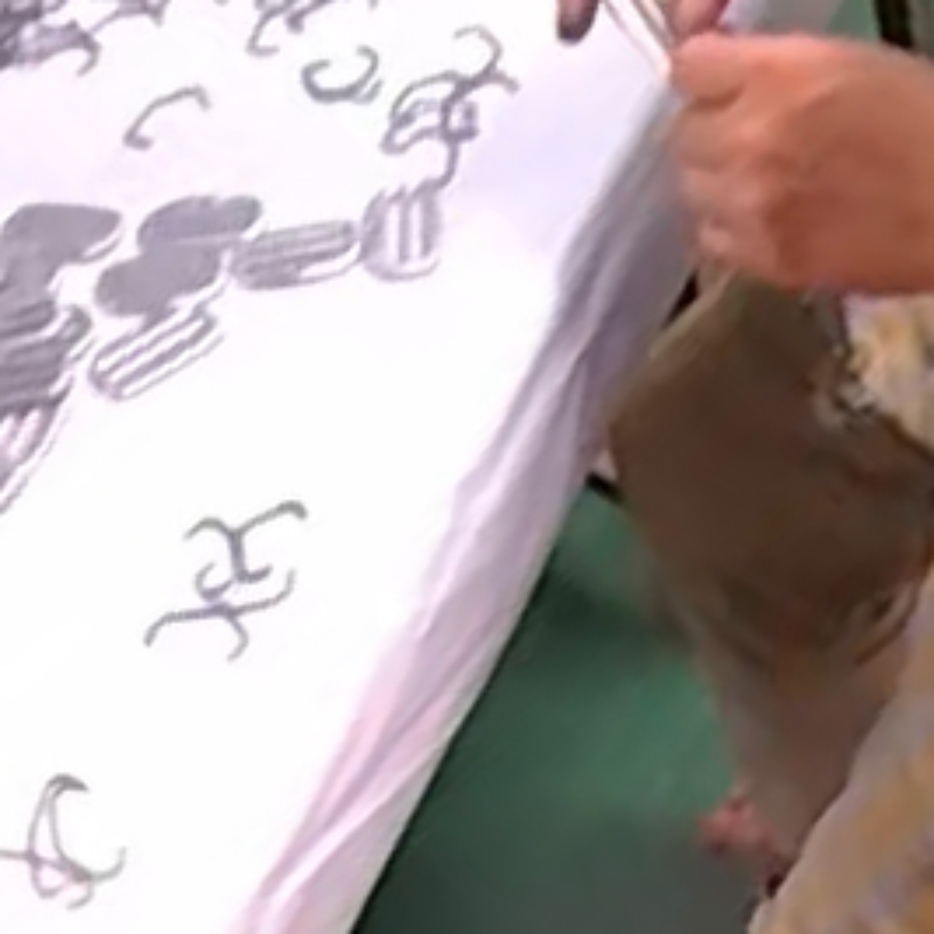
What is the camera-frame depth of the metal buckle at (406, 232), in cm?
77.0
